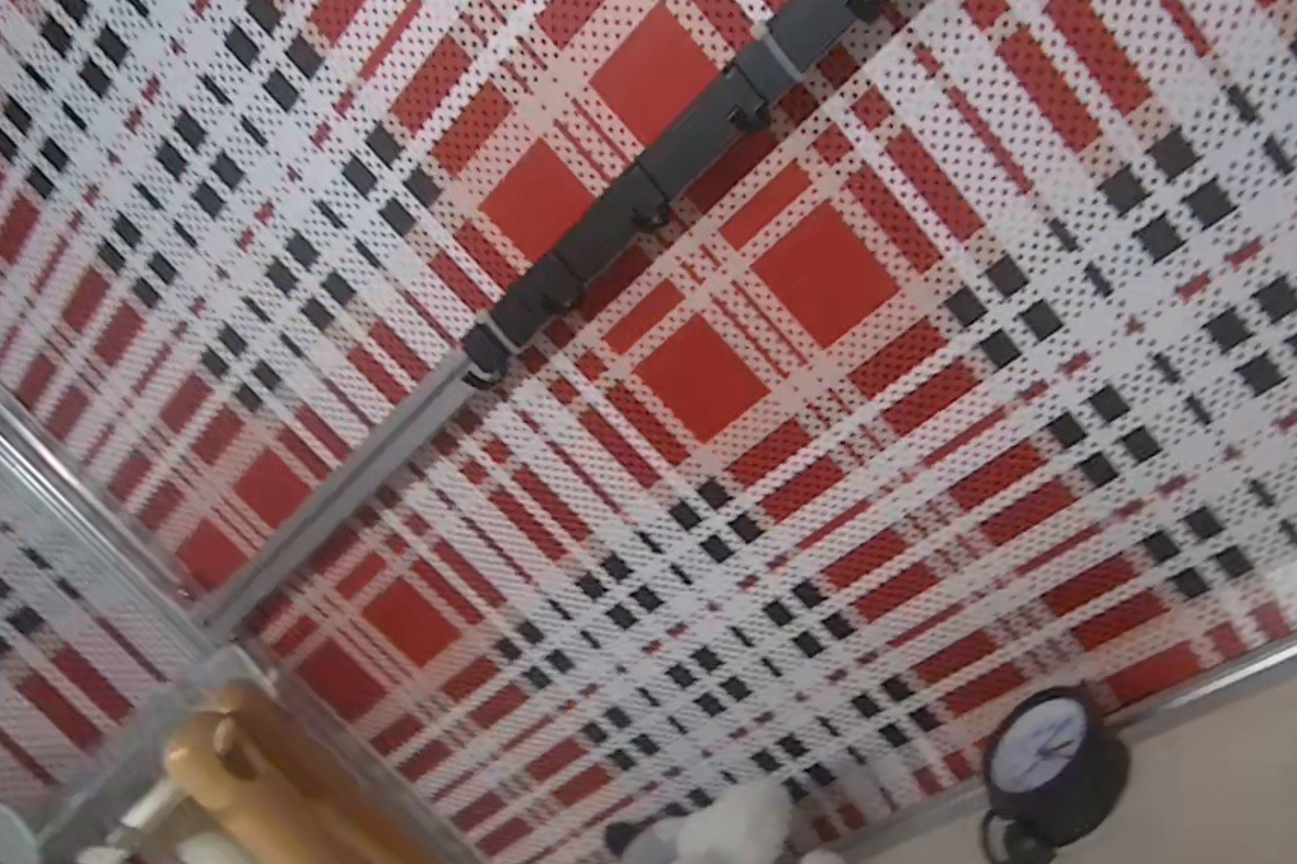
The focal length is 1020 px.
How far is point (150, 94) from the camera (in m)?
0.698
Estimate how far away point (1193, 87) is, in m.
0.530
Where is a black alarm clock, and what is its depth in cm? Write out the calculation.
Pixel: (1053, 754)
Edge pixels: (999, 728), (1081, 835)
Size in the image = √((1081 − 999)² + (835 − 728)²) = 135 px
True size ≈ 8.2 cm
Depth = focal length × true size ÷ size in the image = 1020 × 8.2 ÷ 135 = 62.0 cm
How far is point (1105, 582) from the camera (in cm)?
68.9
